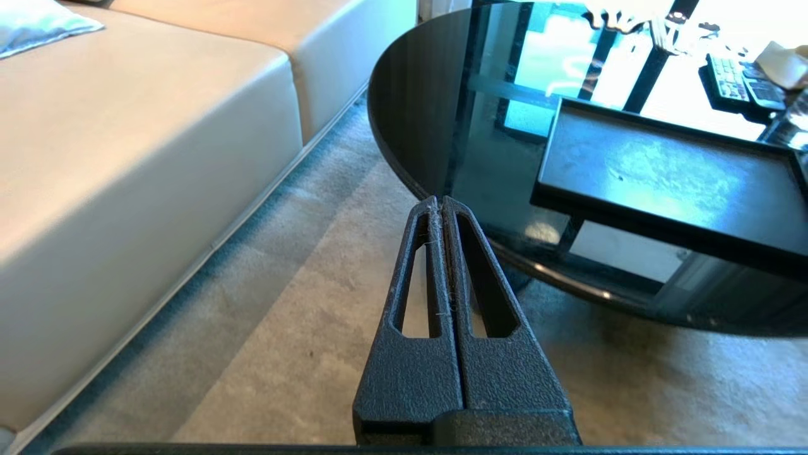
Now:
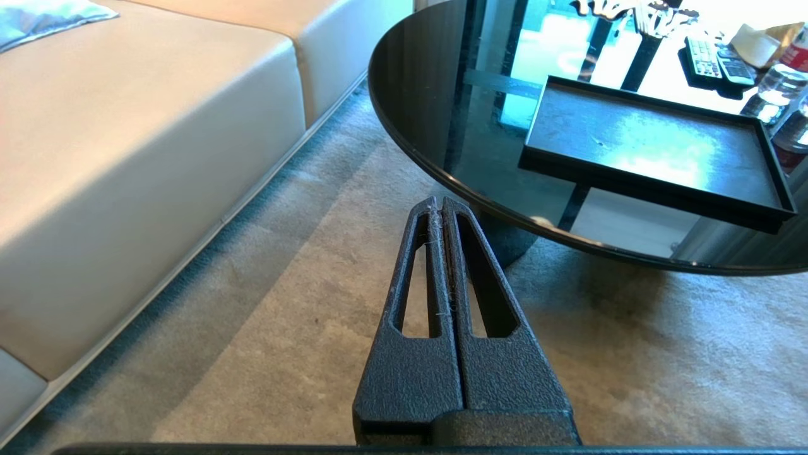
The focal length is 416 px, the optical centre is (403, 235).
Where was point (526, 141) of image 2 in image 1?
[540, 176]
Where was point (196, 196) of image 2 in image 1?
[182, 224]
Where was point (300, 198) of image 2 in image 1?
[296, 218]
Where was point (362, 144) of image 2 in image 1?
[362, 159]
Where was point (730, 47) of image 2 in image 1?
[755, 65]
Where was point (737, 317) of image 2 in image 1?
[760, 352]
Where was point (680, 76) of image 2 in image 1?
[702, 97]
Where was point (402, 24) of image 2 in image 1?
[405, 37]
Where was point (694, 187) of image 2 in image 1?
[723, 231]
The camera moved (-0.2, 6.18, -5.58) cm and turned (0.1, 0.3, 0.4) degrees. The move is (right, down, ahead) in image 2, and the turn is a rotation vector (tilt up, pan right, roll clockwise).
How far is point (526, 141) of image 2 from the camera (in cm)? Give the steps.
Same point in image 1: (540, 176)
Lens distortion: small
Without the rotation = (540, 176) rotated by (-0.1, -0.3, -0.4) degrees = (537, 176)
Shift in y = 176 - 141 = 35 px
Pixels from centre = 176 - 235 = -59 px
Depth = (focal length * move down - pixels from centre * move ahead) / shift = (416 * 6.18 - (-59) * (-5.58)) / 35 = (2570.88 - 329.22) / 35 = 2241.66 / 35 = 64.0 cm
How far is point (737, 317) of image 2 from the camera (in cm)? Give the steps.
Same point in image 1: (760, 352)
Lens distortion: small
Without the rotation = (760, 352) rotated by (-0.1, -0.3, -0.4) degrees = (757, 350)
Shift in y = 350 - 317 = 33 px
Pixels from centre = 350 - 235 = 115 px
Depth = (focal length * move down - pixels from centre * move ahead) / shift = (416 * 6.18 - 115 * (-5.58)) / 33 = (2570.88 - (-641.7)) / 33 = 3212.58 / 33 = 97.4 cm
